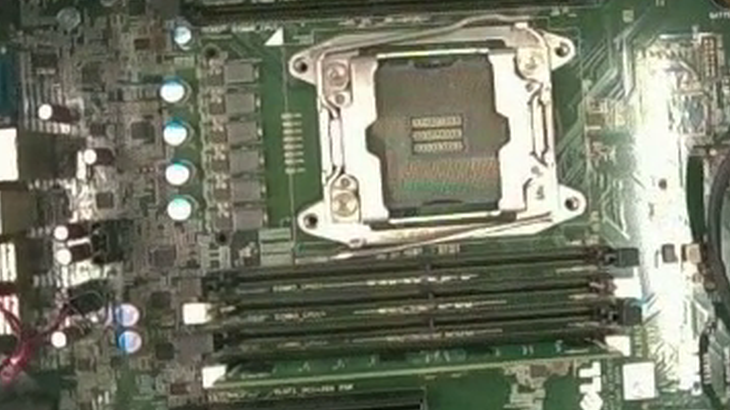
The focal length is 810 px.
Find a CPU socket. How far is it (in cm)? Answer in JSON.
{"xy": [433, 115], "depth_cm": 29.1}
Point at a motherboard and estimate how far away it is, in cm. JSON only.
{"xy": [366, 152], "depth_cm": 28.6}
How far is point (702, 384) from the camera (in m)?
0.297
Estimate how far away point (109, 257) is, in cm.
28.5
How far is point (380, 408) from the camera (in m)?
0.289
